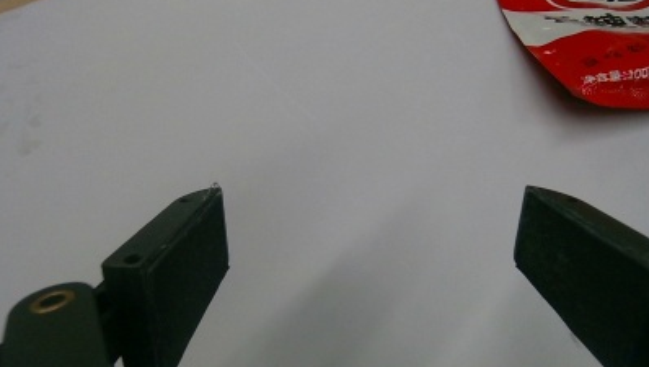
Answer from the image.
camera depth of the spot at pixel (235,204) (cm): 17.1
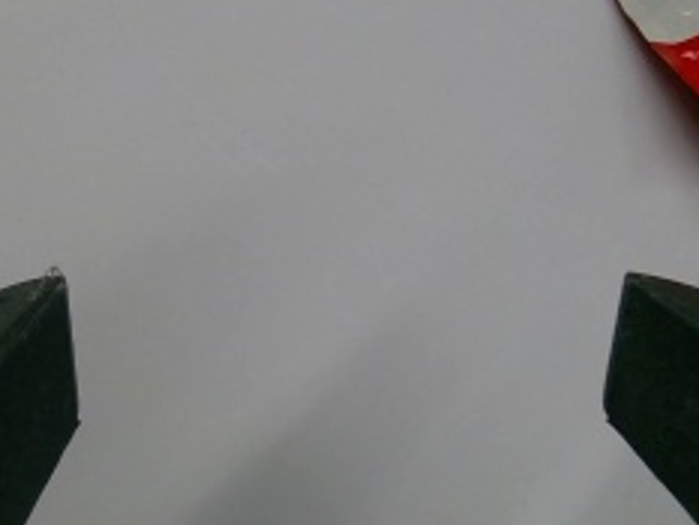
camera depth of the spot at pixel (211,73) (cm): 23.7
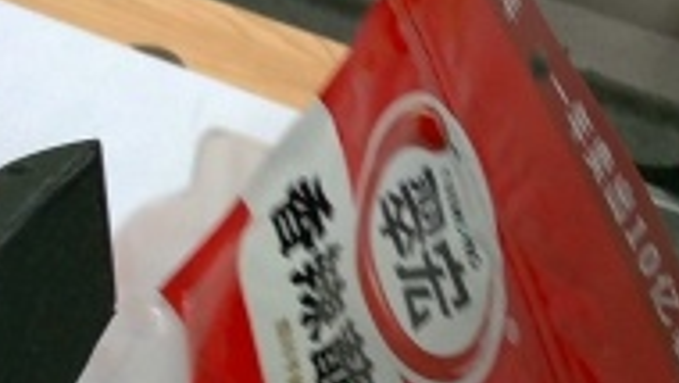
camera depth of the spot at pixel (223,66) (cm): 47.5
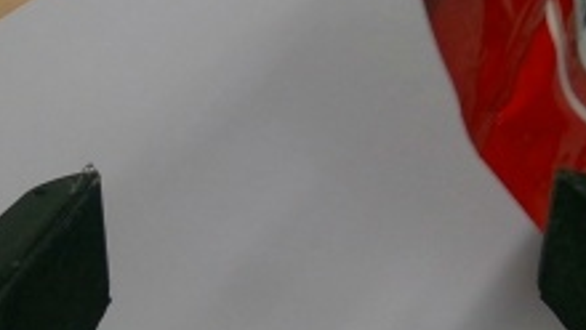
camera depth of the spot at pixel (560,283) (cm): 9.5
